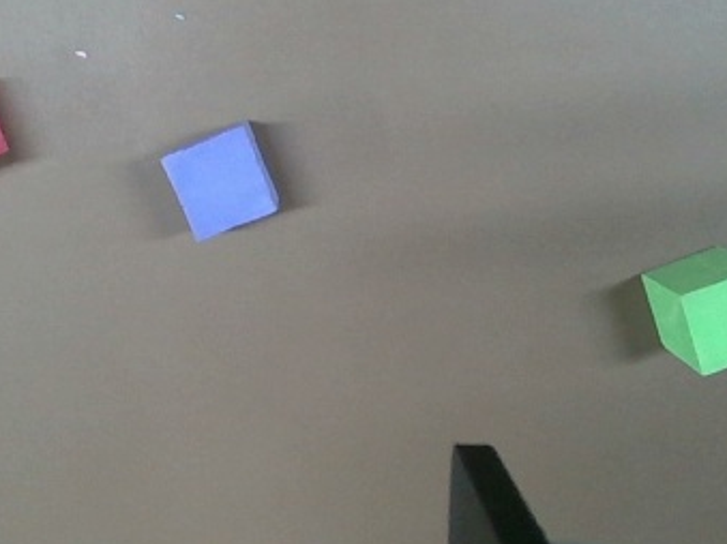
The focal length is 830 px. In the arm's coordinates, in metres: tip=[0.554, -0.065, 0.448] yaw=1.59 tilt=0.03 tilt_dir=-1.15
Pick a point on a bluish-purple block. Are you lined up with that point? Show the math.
Bluish-purple block: pixel (217, 174)
Where the gripper would land: (263, 205)
Gap right in the image ≈ -0.030 m
Gap up in the image ≈ 0.022 m
Image right, in the arm's axes = (cos(yaw), sin(yaw)) = (cos(1.59), sin(1.59)) = (-0.019, 1.000)
Image up, in the arm's axes = (-sin(yaw), cos(yaw)) = (-1.000, -0.019)
Move = gap right * image right + gap up * image up = -0.030 * (-0.019, 1.000) + 0.022 * (-1.000, -0.019) = (-0.021, -0.030) m
Goal = tip + move = (0.554, -0.065) + (-0.021, -0.030) = (0.533, -0.095) m
Length of the move = sqrt((-0.021)^2 + (-0.030)^2) = 0.037 m
Lined up (within 0.02 m)? 0.037 >= 0.02, so no
